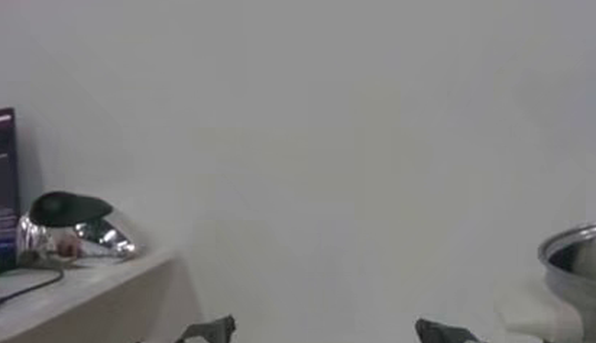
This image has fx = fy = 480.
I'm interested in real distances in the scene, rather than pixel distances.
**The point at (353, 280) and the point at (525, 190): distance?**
10.7 inches

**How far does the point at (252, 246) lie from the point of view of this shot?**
29.0 inches

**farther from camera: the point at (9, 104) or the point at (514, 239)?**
The point at (9, 104)

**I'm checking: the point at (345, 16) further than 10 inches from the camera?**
Yes

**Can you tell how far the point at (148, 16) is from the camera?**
30.4 inches

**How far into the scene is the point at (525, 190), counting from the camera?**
25.3 inches

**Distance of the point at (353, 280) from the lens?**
27.6 inches

